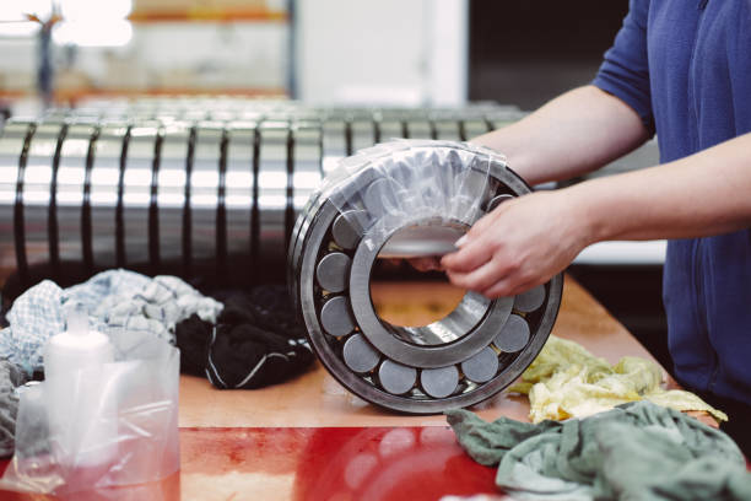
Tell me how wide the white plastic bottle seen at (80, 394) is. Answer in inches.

~2.3 in

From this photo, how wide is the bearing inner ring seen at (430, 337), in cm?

~15.4 cm

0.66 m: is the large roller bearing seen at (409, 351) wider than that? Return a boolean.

false

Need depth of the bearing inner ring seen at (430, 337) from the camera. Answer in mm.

~1277 mm

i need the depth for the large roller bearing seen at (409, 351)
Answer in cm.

~124.1 cm

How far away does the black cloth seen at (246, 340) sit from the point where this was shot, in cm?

~139.6 cm

